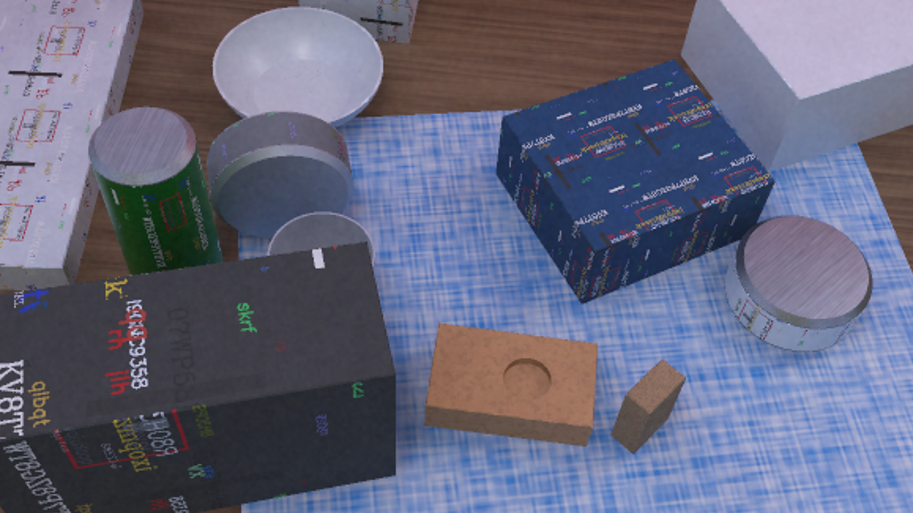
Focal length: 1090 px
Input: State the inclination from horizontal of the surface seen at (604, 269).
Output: 90 degrees
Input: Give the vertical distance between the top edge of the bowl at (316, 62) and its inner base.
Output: 1.0 inches
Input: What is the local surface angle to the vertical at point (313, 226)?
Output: 1 degree
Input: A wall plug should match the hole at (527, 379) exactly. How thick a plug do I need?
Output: 1.1 inches
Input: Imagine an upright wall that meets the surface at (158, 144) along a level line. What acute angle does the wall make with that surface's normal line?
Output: 0 degrees
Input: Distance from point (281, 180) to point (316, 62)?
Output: 6.6 inches
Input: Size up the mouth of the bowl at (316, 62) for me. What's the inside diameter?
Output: 4.3 inches
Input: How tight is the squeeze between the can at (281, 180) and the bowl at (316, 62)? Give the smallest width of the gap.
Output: 1.3 inches
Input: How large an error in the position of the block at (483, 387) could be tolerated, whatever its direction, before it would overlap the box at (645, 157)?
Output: 1.6 inches
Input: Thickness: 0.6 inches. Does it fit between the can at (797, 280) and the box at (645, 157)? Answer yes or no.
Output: No
